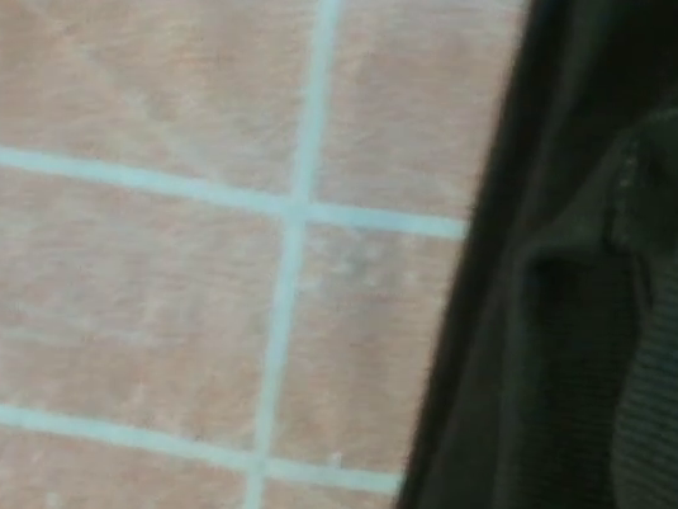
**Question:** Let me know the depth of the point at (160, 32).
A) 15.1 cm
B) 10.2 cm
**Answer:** A)

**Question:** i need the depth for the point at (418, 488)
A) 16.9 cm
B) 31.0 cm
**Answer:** A)

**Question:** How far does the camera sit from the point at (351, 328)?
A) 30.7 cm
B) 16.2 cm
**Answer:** B)

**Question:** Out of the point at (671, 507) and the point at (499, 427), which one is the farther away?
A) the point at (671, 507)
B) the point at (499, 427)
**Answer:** B)

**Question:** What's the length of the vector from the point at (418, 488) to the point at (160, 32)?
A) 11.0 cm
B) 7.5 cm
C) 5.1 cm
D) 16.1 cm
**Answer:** B)

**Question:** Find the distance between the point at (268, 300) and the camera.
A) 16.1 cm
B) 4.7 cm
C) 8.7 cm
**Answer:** A)

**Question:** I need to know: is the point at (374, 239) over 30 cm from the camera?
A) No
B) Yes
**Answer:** A)

